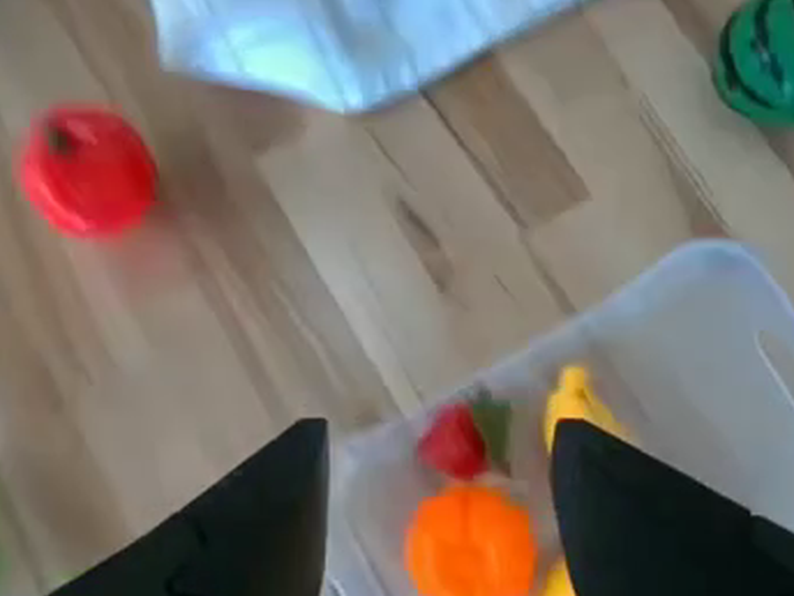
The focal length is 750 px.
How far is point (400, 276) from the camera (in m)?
0.352
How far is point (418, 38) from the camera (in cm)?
36.0
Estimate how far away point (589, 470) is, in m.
0.091
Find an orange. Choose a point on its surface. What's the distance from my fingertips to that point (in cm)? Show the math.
Where the fingertips would meet: at (456, 460), depth ≈ 11.0 cm
Orange: at (469, 541), depth ≈ 29.6 cm
Forward = object depth − fingertip depth = 29.6 − 11.0 = 18.6 cm
Right of the fingertips ≈ 2.3 cm
Down from the fingertips ≈ 6.5 cm
Total distance = √(forward² + right² + down²) = √(18.6² + 2.3² + 6.5²) = 19.8 cm
